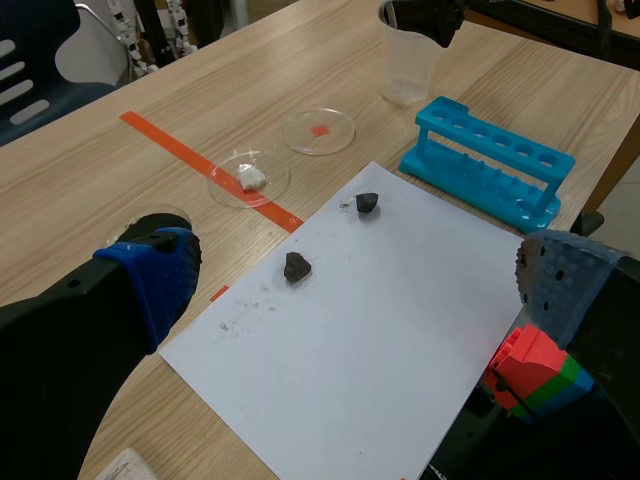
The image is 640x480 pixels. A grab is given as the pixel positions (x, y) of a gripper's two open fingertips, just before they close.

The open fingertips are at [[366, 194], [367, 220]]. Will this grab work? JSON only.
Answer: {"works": true}

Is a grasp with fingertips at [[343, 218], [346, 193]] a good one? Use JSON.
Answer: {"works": false, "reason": "misses"}

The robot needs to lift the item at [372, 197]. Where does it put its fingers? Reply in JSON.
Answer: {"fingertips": [[341, 215], [393, 201]]}

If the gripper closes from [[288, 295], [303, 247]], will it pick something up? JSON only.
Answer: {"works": true}

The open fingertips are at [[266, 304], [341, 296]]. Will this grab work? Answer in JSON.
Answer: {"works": false, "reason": "misses"}

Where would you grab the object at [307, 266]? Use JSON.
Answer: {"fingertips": [[274, 272], [323, 267]]}

